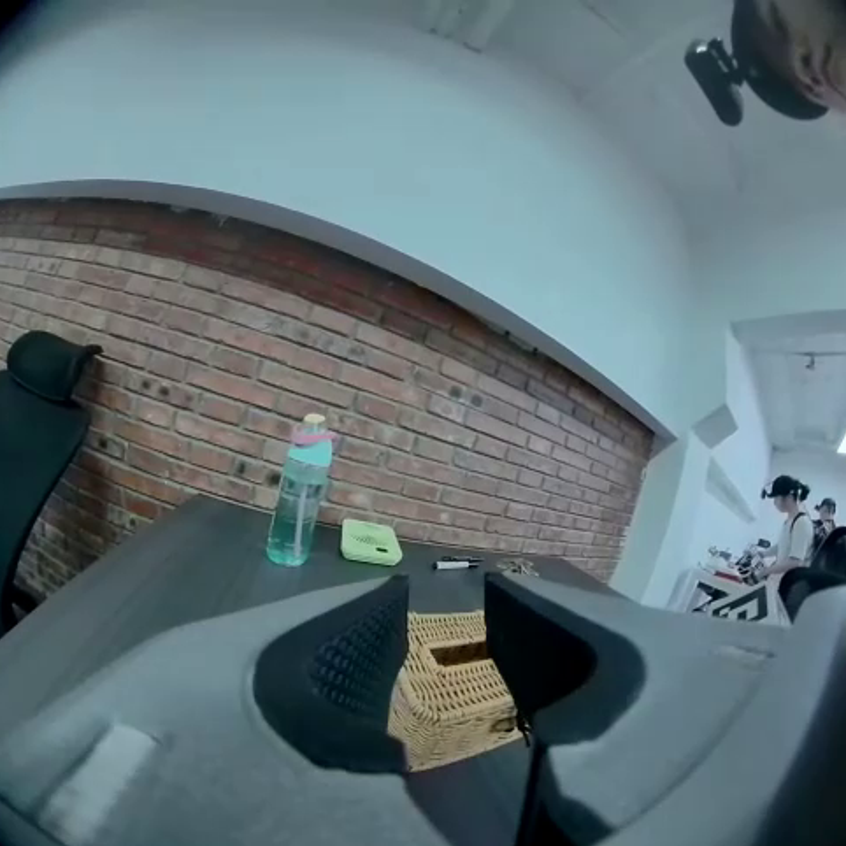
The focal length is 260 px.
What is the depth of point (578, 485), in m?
0.994
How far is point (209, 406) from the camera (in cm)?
49.3
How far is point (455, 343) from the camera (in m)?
0.729
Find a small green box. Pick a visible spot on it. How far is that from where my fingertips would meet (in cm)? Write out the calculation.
Where the fingertips would meet: pixel (473, 567), depth: about 11.0 cm
Small green box: pixel (365, 541), depth: about 55.7 cm
Forward = object depth - fingertip depth = 55.7 - 11.0 = 44.7 cm
Right of the fingertips: about -20.7 cm
Down from the fingertips: about 16.1 cm
Total distance = sqrt(forward^2 + right^2 + down^2) = sqrt(44.7^2 + (-20.7)^2 + 16.1^2) = 51.8 cm
